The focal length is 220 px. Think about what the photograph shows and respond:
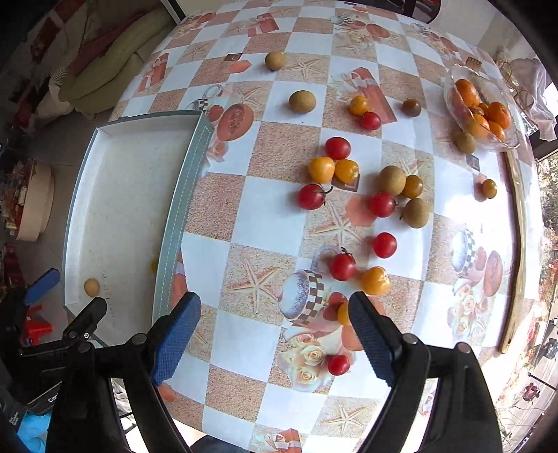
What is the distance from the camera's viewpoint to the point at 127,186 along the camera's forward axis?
0.744 ft

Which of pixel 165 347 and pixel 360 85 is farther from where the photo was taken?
pixel 360 85

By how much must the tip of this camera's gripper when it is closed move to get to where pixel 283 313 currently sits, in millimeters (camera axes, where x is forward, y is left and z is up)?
(58, -8, -32)

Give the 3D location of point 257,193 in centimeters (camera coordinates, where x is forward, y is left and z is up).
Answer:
(20.1, 1.5, 4.2)

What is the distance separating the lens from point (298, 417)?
17.2cm

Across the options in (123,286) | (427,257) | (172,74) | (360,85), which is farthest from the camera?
(172,74)

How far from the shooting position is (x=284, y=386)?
0.18 meters

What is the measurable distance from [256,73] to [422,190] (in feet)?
0.79

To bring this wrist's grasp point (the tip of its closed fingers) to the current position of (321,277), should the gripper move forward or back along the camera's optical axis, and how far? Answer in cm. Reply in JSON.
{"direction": "forward", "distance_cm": 5.5}

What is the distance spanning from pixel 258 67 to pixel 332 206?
0.693 ft

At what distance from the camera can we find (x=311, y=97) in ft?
0.59

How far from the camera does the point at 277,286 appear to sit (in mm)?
190

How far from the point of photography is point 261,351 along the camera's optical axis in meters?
0.19

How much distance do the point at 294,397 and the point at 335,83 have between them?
35.1 centimetres

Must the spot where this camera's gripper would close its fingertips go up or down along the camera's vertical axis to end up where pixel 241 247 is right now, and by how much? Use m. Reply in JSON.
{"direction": "up", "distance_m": 0.027}

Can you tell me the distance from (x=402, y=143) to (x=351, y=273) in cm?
14.7

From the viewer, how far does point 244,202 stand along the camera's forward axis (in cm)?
20.2

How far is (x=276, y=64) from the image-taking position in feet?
0.65

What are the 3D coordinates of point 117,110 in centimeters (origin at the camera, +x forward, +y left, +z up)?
(25.5, 28.0, 22.7)

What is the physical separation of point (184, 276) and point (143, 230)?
0.08 metres

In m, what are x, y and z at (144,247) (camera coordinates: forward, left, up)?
(0.214, 0.148, -0.011)

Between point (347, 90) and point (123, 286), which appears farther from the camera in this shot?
point (123, 286)

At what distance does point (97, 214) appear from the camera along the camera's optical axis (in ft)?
0.77

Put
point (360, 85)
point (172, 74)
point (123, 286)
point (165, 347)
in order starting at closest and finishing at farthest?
1. point (165, 347)
2. point (360, 85)
3. point (123, 286)
4. point (172, 74)

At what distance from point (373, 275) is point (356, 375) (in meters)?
0.11

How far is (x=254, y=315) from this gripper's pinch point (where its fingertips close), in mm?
74

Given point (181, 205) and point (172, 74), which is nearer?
point (181, 205)
